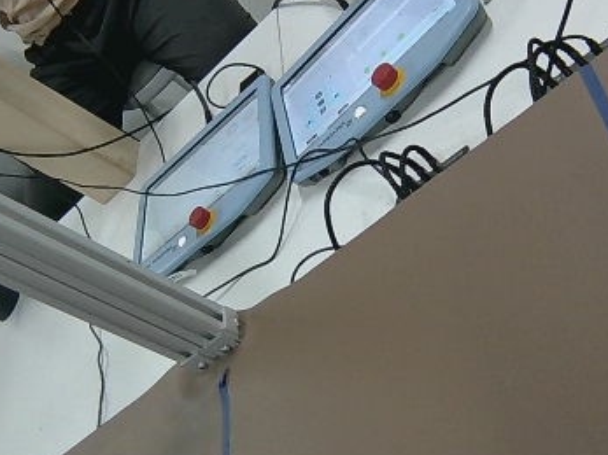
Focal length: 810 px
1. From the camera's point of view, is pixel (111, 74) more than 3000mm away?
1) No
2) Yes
1) No
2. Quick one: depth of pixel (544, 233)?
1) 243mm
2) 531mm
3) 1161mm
2) 531mm
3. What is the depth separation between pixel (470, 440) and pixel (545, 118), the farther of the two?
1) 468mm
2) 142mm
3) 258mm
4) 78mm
4) 78mm
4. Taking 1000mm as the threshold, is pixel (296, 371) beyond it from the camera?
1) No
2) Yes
1) No
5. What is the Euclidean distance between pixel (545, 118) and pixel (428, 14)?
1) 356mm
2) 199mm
1) 356mm
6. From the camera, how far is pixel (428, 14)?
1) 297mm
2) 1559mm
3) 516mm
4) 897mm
4) 897mm
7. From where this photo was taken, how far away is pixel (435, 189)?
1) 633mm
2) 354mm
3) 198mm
1) 633mm
